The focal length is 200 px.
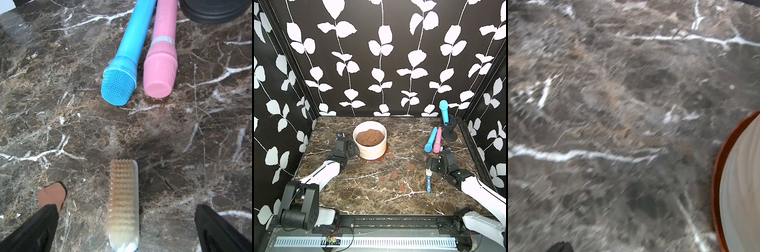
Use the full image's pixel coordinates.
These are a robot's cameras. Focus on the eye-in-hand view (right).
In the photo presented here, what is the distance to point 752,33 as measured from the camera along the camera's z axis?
293mm

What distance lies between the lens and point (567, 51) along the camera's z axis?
0.290 meters

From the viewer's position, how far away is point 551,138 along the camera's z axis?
236mm

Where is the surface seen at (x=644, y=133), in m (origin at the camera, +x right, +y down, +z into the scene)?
(0.014, 0.008, 0.231)

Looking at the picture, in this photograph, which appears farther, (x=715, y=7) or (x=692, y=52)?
(x=715, y=7)

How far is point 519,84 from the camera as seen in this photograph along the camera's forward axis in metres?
0.270

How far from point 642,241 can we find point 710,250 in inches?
2.52

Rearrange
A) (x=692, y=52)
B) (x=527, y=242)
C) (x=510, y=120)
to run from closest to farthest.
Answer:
(x=527, y=242) < (x=510, y=120) < (x=692, y=52)

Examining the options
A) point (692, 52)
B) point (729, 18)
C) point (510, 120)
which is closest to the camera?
point (510, 120)

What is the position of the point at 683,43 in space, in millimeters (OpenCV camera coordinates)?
(73, -111, 288)

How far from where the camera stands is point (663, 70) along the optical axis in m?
0.269

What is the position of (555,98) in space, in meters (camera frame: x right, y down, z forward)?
(-0.090, -0.030, 0.259)

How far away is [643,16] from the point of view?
0.315m

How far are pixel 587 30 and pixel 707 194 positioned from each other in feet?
0.860

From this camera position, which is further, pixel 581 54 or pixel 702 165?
pixel 581 54

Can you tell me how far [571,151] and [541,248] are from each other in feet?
0.287

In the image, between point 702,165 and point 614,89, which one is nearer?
point 702,165

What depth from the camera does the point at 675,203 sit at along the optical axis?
0.640 ft

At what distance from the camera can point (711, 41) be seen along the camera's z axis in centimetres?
28.8

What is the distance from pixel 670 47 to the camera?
0.939ft

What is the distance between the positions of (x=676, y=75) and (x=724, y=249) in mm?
196

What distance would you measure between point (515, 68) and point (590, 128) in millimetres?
125
